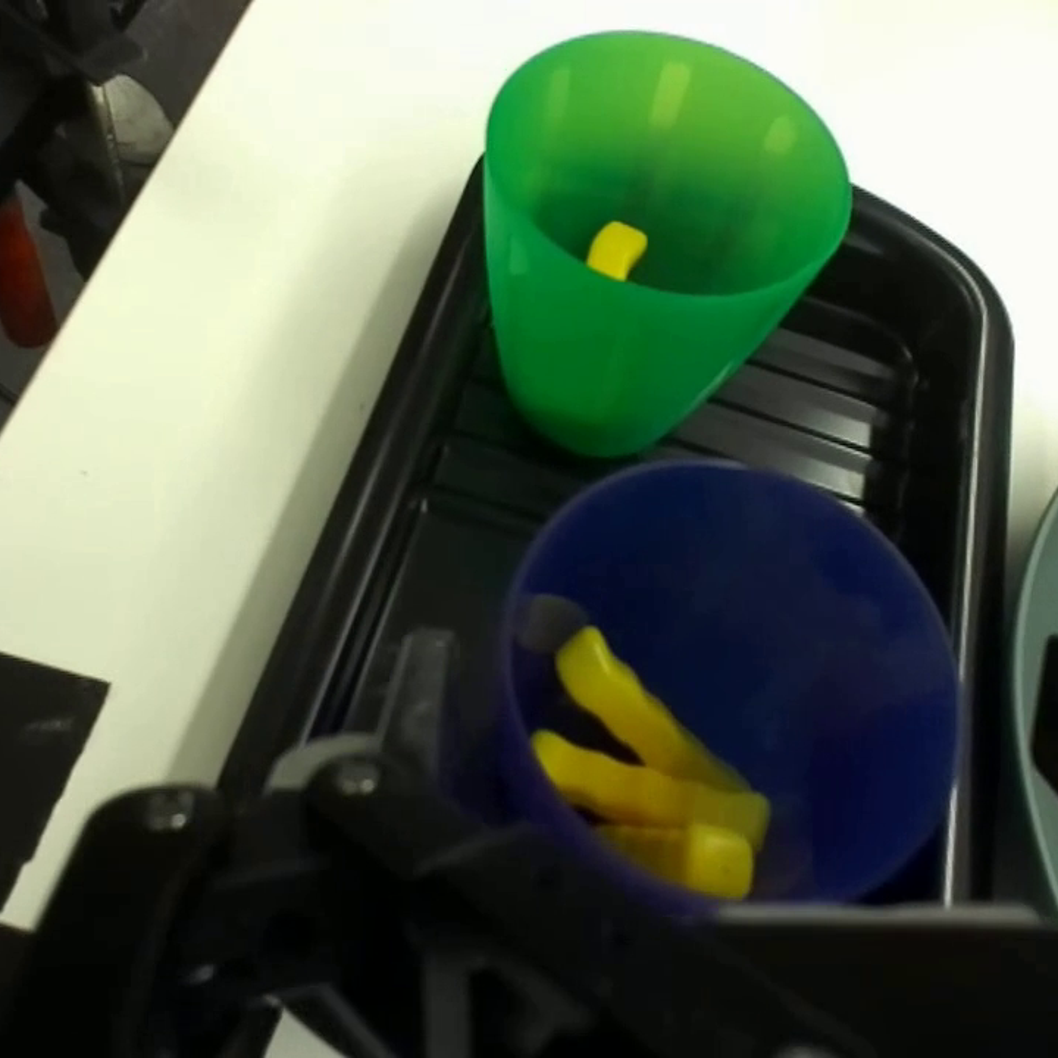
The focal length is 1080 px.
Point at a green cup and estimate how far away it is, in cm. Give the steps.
Pixel: (589, 366)
Edge pixels: (499, 369), (758, 66)
Span in pixels = √((758 − 499)² + (369 − 66)²) = 399 px
Real span ≈ 8.9 cm
Depth = focal length × real span / span in pixels = 1080 × 8.9 / 399 = 24.1 cm
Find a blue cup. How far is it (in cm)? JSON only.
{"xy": [795, 632], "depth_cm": 21.1}
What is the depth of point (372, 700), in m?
0.240
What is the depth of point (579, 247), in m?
0.279
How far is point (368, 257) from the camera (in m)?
0.302
